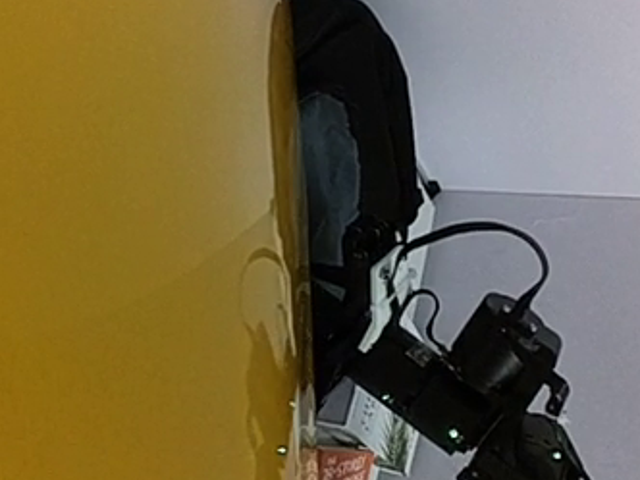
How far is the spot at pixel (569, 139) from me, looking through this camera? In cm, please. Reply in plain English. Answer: The camera is 85.0 cm from the spot at pixel (569, 139).
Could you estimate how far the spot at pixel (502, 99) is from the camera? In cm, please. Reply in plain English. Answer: The camera is 80.6 cm from the spot at pixel (502, 99).
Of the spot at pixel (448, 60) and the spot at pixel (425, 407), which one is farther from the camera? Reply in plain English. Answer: I'd go with the spot at pixel (448, 60).
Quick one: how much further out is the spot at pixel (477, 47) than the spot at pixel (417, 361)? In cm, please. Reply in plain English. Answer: 24.7 cm behind.
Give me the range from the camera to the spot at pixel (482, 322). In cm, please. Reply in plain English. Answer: Maybe 44.7 cm.
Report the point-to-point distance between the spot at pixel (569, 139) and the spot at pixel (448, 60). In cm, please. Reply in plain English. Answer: Around 22.3 cm.
